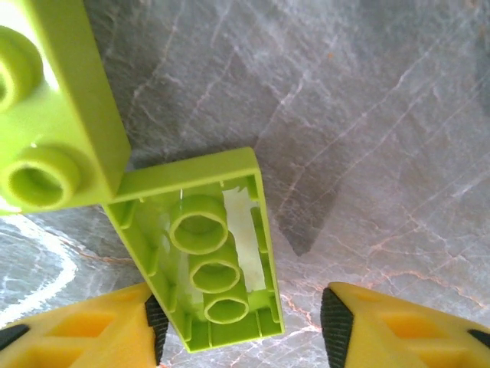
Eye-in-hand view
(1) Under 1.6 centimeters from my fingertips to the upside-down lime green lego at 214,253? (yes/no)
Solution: no
